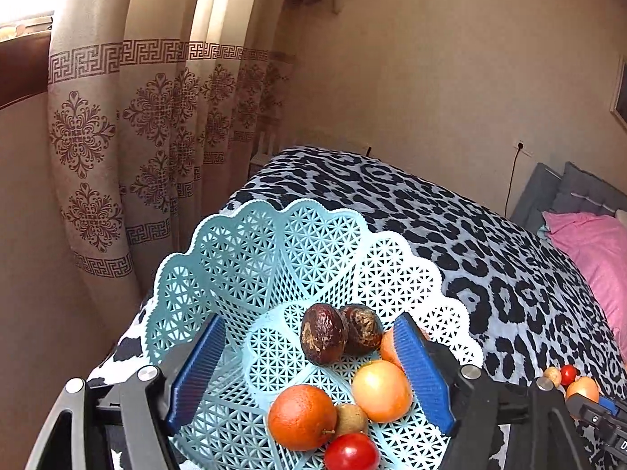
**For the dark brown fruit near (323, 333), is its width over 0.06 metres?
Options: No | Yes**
No

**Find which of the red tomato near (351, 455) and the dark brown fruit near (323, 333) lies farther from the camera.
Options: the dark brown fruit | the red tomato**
the dark brown fruit

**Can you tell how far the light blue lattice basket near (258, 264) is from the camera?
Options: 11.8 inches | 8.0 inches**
8.0 inches

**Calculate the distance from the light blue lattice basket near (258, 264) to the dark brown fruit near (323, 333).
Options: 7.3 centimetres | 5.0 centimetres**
7.3 centimetres

